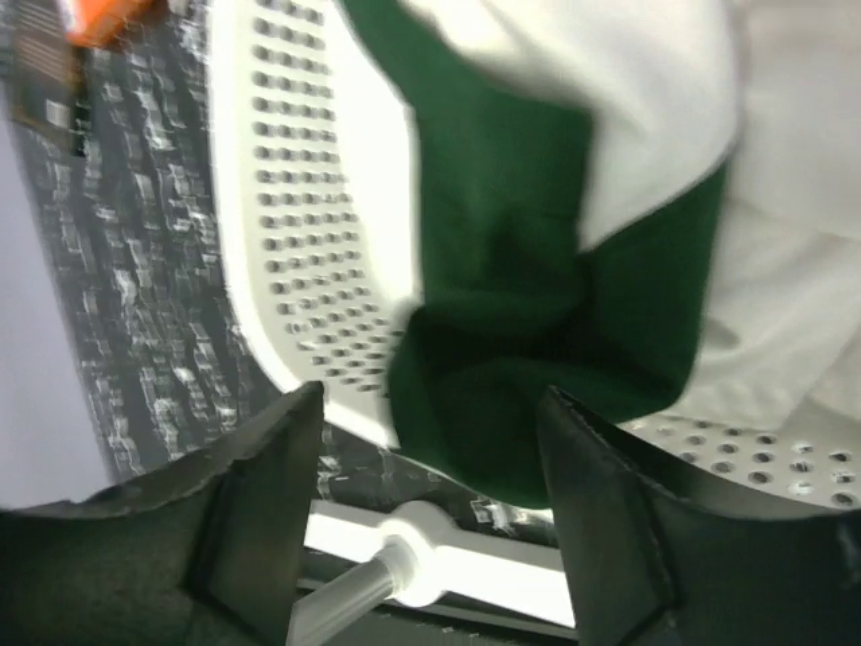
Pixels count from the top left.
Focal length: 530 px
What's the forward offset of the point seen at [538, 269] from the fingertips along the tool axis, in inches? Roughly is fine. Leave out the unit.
1

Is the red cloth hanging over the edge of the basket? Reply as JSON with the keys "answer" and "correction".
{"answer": "no", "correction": "The cloth hanging over the edge of the basket is dark green, not red."}

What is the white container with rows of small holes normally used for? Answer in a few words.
Holding laundry

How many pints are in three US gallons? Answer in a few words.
24 pints

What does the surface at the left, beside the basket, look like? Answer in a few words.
Dark grey with lighter speckles

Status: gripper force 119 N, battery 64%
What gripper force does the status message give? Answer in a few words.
119 N

